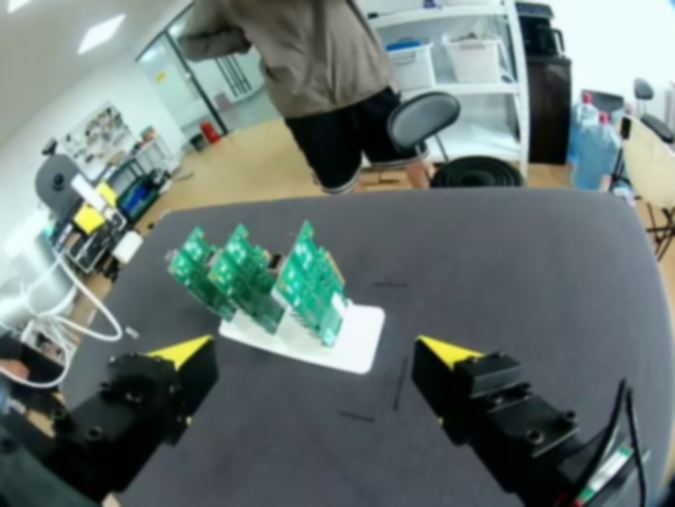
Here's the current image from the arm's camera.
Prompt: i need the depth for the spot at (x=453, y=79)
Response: Approx. 43.4 in.

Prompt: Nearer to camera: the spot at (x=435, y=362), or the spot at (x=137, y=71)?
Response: The spot at (x=435, y=362).

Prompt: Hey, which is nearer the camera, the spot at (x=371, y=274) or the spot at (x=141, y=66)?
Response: The spot at (x=371, y=274).

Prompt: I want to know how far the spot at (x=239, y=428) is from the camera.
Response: Approx. 10.1 in.

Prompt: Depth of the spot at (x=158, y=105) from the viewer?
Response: Approx. 133.1 in.

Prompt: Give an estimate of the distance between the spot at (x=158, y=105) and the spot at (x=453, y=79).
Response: Approx. 179.9 in.

